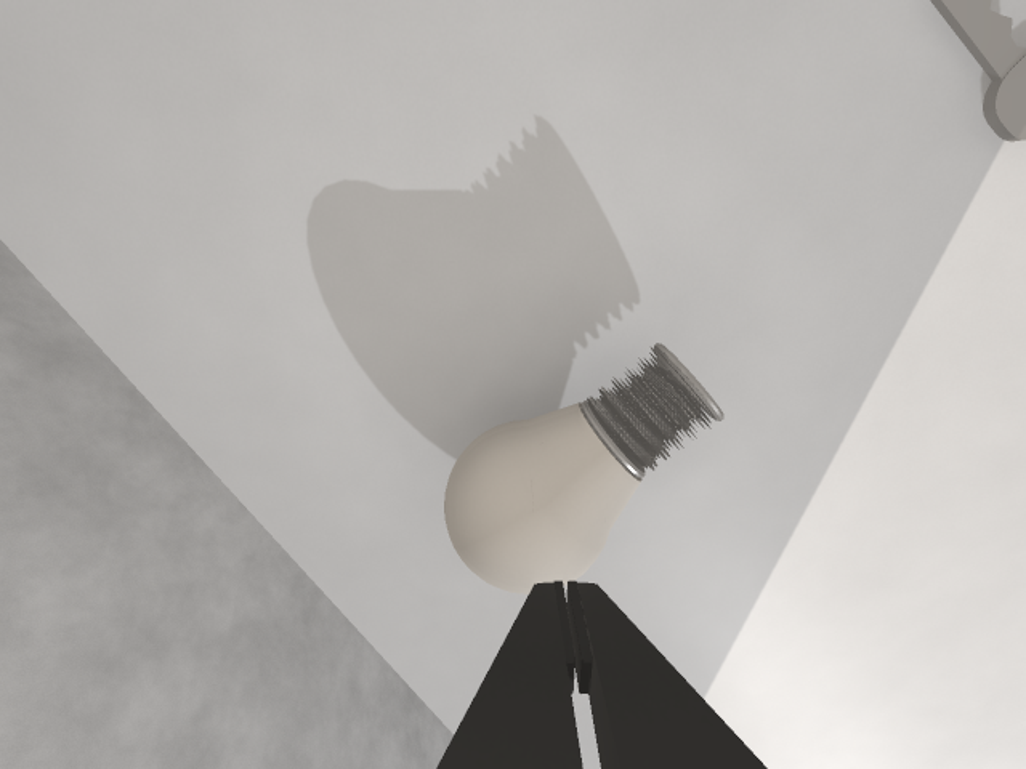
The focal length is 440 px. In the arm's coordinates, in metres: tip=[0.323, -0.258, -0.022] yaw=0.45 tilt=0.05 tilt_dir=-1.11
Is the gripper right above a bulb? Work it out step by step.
Bulb: pixel (566, 476)
Spot straight below the gripper: (548, 490)
Gap right in the image ≈ 0.004 m
Gap up in the image ≈ 0.002 m
Image right, in the arm's axes = (cos(yaw), sin(yaw)) = (cos(0.45), sin(0.45)) = (0.900, 0.435)
Image up, in the arm's axes = (-sin(yaw), cos(yaw)) = (-0.435, 0.900)
Move = gap right * image right + gap up * image up = 0.004 * (0.900, 0.435) + 0.002 * (-0.435, 0.900) = (0.003, 0.004) m
New position = tip + move = (0.323, -0.258) + (0.003, 0.004) = (0.326, -0.254) m
Length of the move = sqrt(0.003^2 + 0.004^2) = 0.005 m
Lined up (within 0.02 m)? 0.005 < 0.02, so yes
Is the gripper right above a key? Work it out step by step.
Key: pixel (994, 61)
Spot straight below the gripper: (548, 490)
Gap right in the image ≈ 0.108 m
Gap up in the image ≈ 0.097 m
Image right, in the arm's axes = (cos(yaw), sin(yaw)) = (cos(0.45), sin(0.45)) = (0.900, 0.435)
Image up, in the arm's axes = (-sin(yaw), cos(yaw)) = (-0.435, 0.900)
Move = gap right * image right + gap up * image up = 0.108 * (0.900, 0.435) + 0.097 * (-0.435, 0.900) = (0.055, 0.134) m
New position = tip + move = (0.323, -0.258) + (0.055, 0.134) = (0.378, -0.124) m
Length of the move = sqrt(0.055^2 + 0.134^2) = 0.145 m
Lined up (within 0.02 m)? 0.145 >= 0.02, so no
